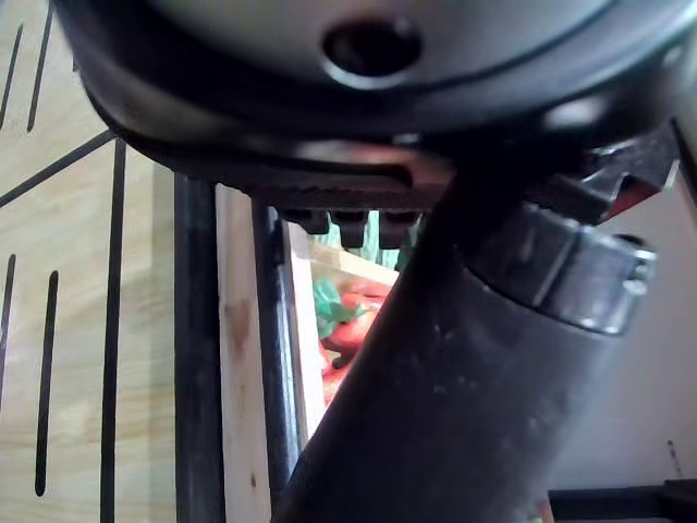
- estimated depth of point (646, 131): 52 mm
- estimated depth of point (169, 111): 48 mm
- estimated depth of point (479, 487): 49 mm
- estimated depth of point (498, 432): 49 mm
